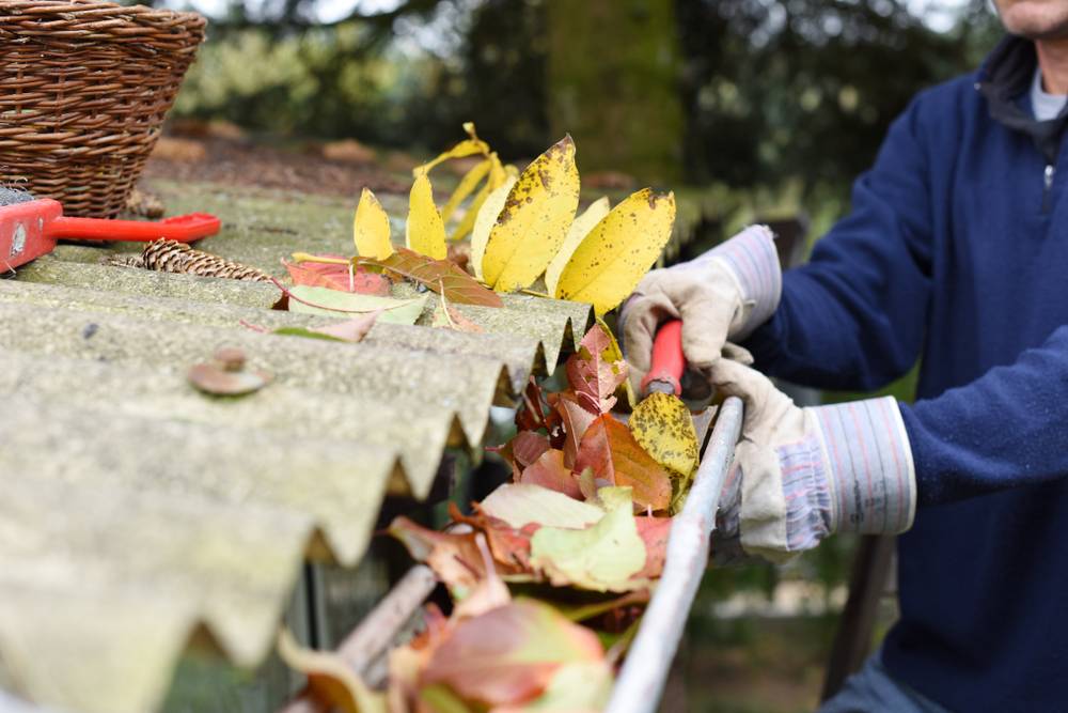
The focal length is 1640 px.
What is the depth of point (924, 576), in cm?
193.0
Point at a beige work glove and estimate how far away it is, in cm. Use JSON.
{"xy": [811, 469], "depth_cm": 135.8}
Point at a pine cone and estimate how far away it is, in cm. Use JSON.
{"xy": [195, 262], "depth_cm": 135.7}
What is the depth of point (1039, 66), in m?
1.93
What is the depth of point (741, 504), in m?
1.35
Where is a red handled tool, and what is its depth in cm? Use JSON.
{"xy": [666, 360], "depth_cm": 140.4}
